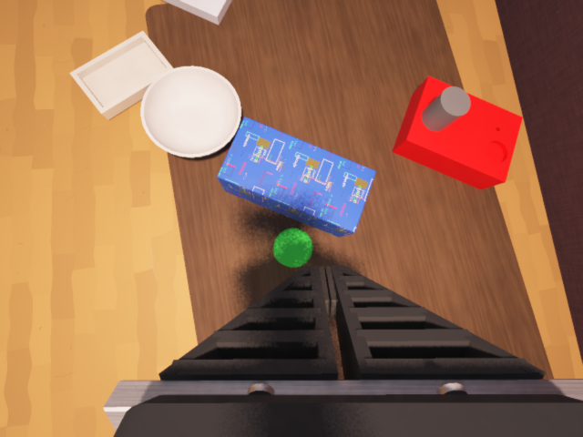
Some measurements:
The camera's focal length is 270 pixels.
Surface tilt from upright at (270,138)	90°
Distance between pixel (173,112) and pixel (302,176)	6.8 inches
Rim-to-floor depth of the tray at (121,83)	0.3 inches
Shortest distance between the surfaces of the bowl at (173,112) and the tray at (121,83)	0.6 inches
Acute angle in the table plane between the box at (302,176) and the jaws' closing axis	22°
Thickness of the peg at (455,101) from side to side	1.2 inches
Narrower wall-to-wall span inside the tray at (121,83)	1.9 inches
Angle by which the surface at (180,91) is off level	43°
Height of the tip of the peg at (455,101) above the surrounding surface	1.3 inches
